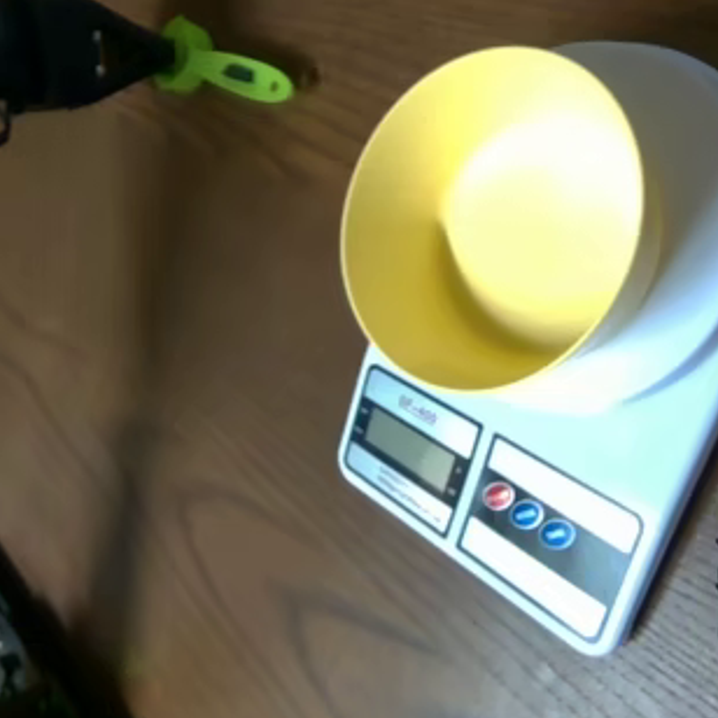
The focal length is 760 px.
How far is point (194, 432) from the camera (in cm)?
48.6
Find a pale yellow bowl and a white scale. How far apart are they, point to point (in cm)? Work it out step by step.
Pale yellow bowl: at (497, 234), depth ≈ 29.9 cm
White scale: at (539, 474), depth ≈ 29.7 cm
Offset across the image ≈ 9.6 cm
Depth offset = 29.9 - 29.7 = 0.2 cm
Distance = √(offset across the image² + depth offset²) = √(9.6² + 0.2²) = 9.6 cm
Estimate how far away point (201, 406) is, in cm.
48.3
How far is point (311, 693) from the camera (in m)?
0.394
